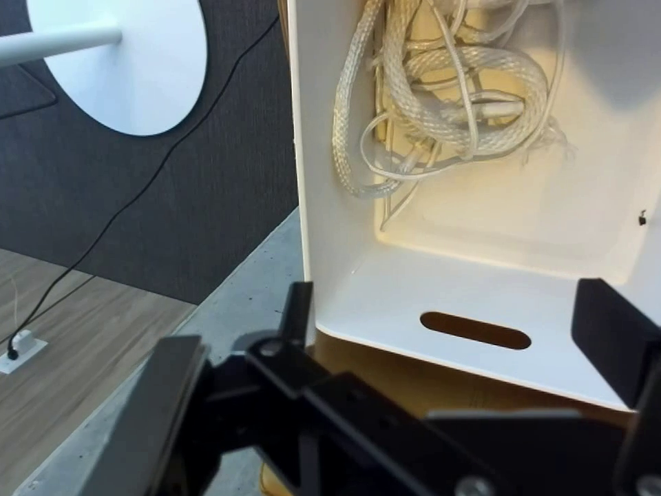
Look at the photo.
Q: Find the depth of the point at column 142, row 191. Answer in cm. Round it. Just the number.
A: 165
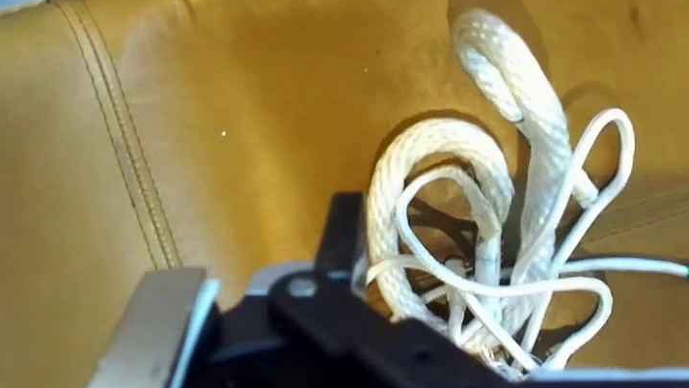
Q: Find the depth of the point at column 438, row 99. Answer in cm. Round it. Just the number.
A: 38
